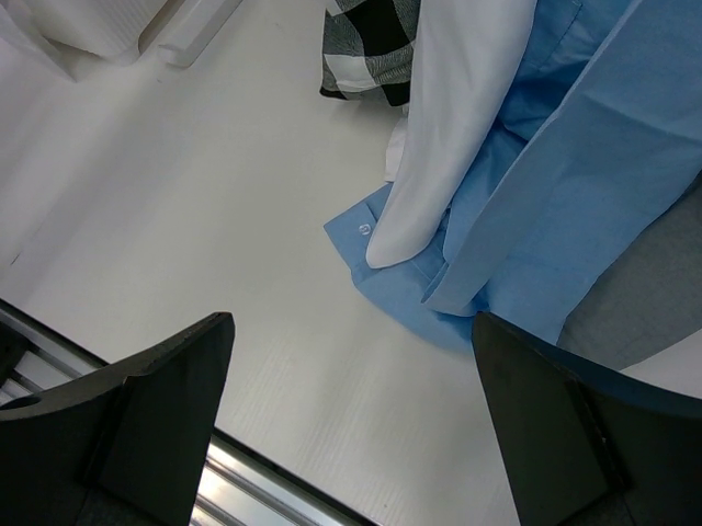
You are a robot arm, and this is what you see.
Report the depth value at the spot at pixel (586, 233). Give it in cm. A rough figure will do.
That's 28 cm.
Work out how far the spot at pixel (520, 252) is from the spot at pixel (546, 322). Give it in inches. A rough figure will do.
2 in
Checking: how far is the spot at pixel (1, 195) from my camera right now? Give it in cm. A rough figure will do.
That's 50 cm.
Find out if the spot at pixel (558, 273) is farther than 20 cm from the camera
Yes
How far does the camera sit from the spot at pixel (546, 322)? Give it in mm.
Around 293 mm.
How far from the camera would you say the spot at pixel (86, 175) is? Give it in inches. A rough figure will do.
Roughly 19 in.
